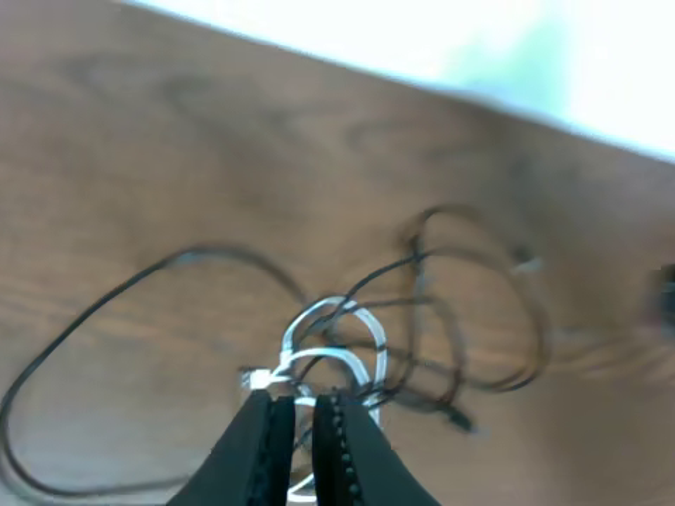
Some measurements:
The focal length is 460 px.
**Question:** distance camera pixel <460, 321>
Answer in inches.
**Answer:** Maybe 20.2 in.

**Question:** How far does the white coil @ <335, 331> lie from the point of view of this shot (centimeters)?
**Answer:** Estimated at 44.9 cm.

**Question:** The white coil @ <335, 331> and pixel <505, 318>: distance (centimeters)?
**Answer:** My estimate is 21.4 cm.

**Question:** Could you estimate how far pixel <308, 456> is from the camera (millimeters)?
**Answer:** About 399 mm from the camera.

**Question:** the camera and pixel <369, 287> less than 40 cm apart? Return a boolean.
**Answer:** false

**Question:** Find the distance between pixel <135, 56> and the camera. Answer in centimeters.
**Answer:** Roughly 44.6 cm from the viewpoint.

